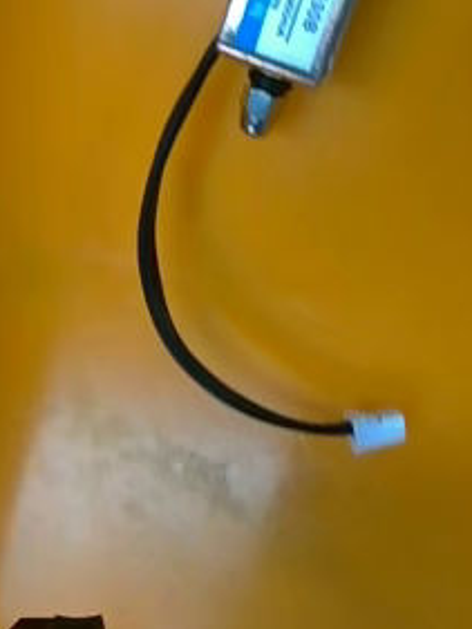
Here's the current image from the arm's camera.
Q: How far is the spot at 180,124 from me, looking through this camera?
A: 12 cm
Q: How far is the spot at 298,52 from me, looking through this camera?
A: 10 cm
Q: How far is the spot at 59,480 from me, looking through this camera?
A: 16 cm
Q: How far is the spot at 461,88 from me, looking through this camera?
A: 12 cm
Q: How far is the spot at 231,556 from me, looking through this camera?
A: 16 cm
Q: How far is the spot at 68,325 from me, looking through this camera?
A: 14 cm
